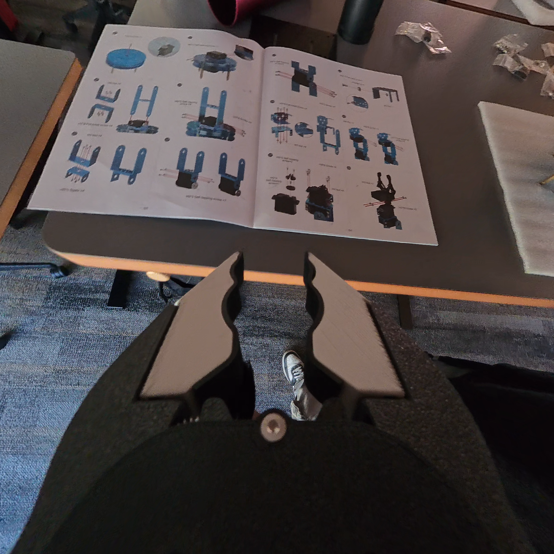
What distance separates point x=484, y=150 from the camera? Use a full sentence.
The distance between the lens and point x=484, y=150 is 327 mm.
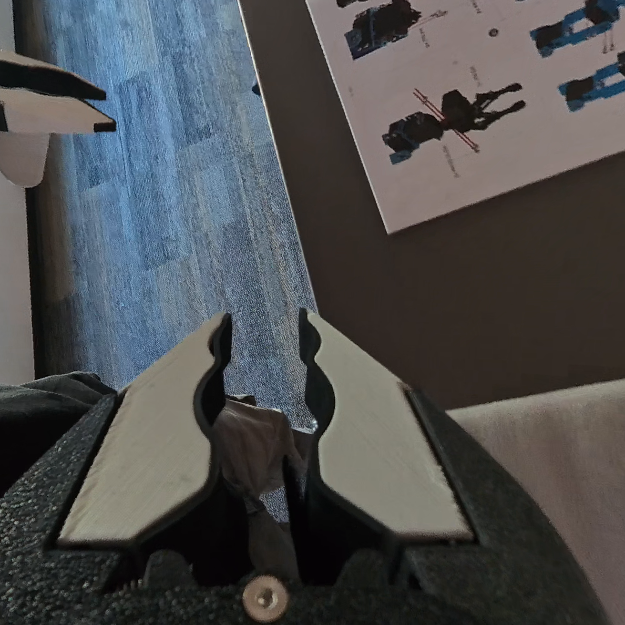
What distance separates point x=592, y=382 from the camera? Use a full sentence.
The distance between the lens and point x=592, y=382 is 199 mm.
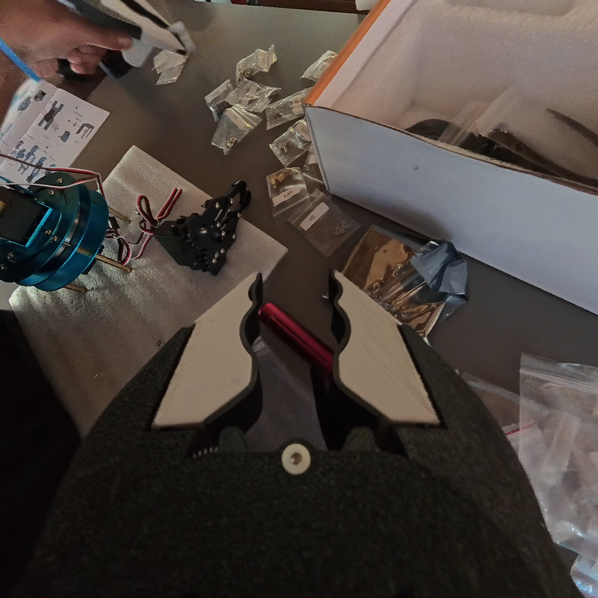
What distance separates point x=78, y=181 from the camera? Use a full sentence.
The distance between the lens and point x=78, y=181 is 231 mm.
